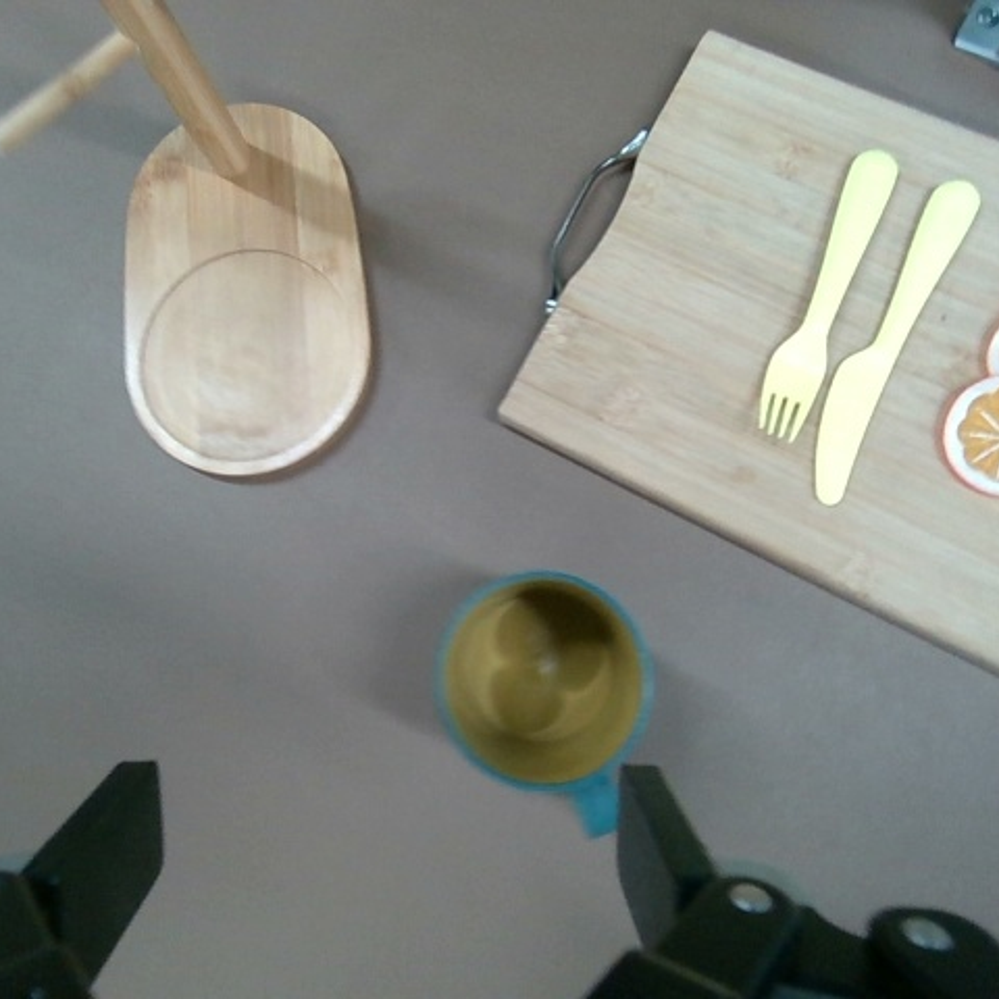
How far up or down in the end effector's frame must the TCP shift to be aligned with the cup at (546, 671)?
Move 0.035 m down.
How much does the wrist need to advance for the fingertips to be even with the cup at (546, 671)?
Around 0.220 m forward.
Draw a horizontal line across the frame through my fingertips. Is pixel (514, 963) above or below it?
In the frame, pixel (514, 963) is below the fingertips.
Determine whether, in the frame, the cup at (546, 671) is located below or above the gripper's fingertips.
The cup at (546, 671) appears above the gripper's fingertips in the frame.
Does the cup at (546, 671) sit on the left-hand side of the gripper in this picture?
No
